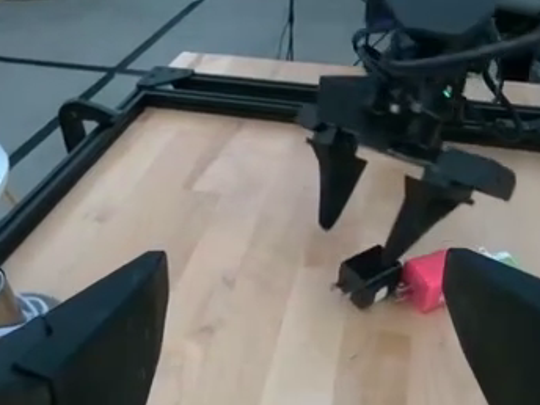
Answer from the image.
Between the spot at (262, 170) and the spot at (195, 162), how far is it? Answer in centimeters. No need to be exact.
Approximately 8 cm.
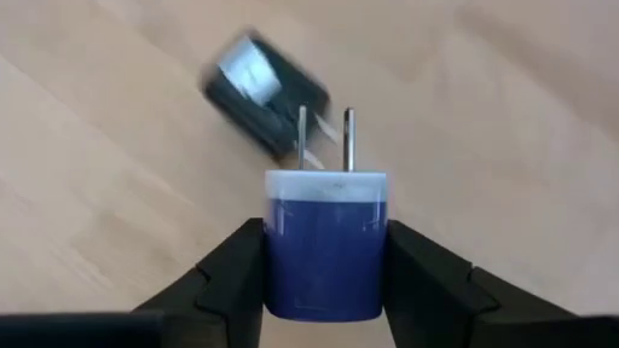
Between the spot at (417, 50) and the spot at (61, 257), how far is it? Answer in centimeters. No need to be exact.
Approximately 18 cm.
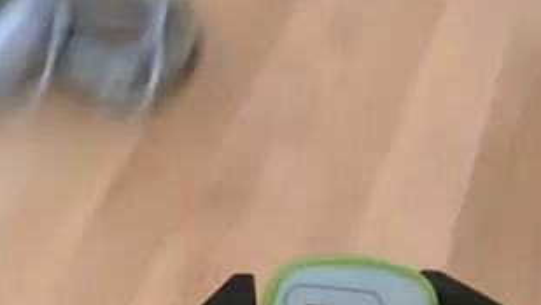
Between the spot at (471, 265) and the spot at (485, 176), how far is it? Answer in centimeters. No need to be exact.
Approximately 5 cm.
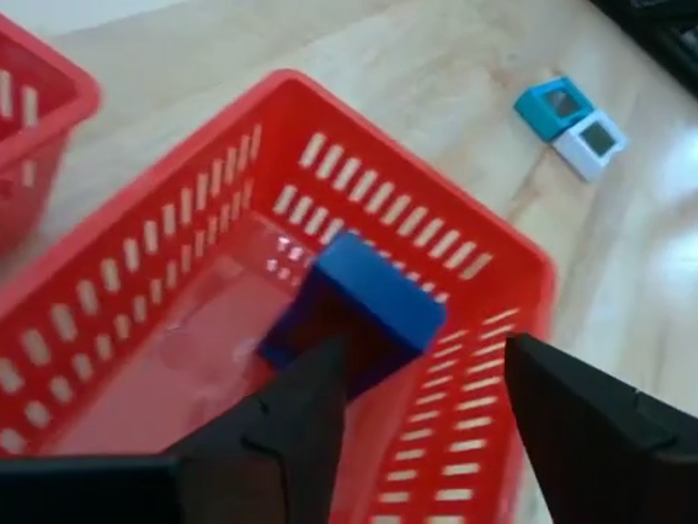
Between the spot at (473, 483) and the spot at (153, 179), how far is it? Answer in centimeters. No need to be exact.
Approximately 11 cm.
